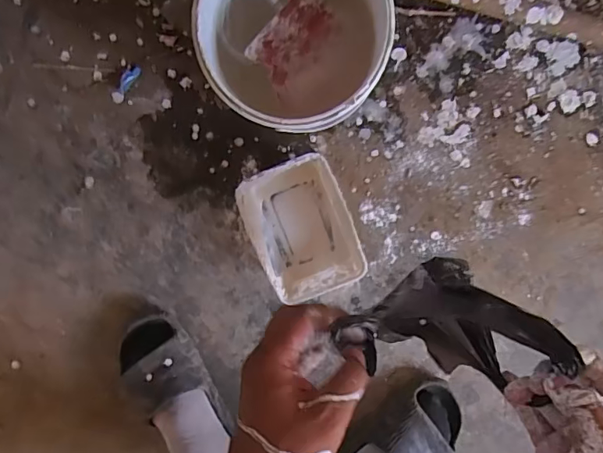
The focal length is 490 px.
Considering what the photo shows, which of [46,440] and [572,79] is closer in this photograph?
[572,79]

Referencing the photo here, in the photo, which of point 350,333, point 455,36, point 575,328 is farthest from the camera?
point 575,328

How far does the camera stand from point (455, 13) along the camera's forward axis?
23.90 inches

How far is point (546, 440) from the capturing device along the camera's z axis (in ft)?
1.113

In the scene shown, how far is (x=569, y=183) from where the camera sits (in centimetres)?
63.6

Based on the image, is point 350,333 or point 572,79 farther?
point 572,79

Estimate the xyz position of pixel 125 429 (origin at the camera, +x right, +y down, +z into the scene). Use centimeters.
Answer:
(-25.9, 29.8, 71.2)

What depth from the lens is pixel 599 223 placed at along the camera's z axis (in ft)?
2.102

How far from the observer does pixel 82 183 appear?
2.173ft

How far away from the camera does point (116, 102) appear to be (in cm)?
64.0

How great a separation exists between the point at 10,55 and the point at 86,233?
9.74 inches

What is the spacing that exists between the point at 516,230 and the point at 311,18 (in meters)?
0.380

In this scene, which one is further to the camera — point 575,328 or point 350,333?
point 575,328

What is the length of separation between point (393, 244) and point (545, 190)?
0.688 ft

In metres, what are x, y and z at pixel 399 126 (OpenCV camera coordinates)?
(0.127, -0.130, 0.634)

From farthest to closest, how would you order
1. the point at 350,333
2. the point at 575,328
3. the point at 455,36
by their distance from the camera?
the point at 575,328 > the point at 455,36 > the point at 350,333

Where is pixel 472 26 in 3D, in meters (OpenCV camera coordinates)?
(0.214, -0.250, 0.609)

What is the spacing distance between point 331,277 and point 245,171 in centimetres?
18.2

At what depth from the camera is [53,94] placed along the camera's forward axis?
0.640 meters

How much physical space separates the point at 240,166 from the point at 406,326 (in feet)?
1.158

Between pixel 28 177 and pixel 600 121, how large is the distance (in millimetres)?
757

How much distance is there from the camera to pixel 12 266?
678 millimetres

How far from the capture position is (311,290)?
0.634 meters
